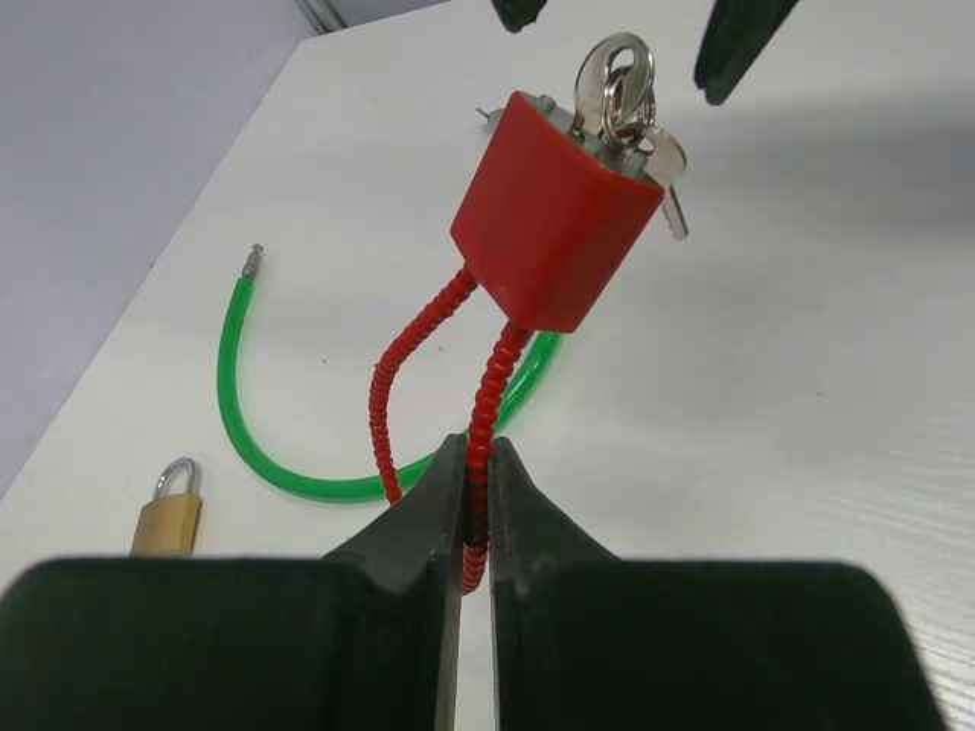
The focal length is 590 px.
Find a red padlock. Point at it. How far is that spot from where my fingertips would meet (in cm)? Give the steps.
Where the fingertips would meet: pixel (477, 447), depth ≈ 14.9 cm
Red padlock: pixel (550, 221), depth ≈ 9.3 cm
Ahead = object depth - fingertip depth = 9.3 - 14.9 = -5.6 cm
Right of the fingertips ≈ 1.3 cm
Down from the fingertips ≈ -4.3 cm
Straight-line distance = sqrt(ahead^2 + right^2 + down^2) = sqrt((-5.6)^2 + 1.3^2 + (-4.3)^2) = 7.2 cm
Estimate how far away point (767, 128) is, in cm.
32.5
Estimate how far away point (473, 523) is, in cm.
12.5
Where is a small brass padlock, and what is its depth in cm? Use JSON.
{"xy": [171, 517], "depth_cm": 38.3}
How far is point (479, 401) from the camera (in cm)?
11.7
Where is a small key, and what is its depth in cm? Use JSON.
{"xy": [664, 166], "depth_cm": 9.6}
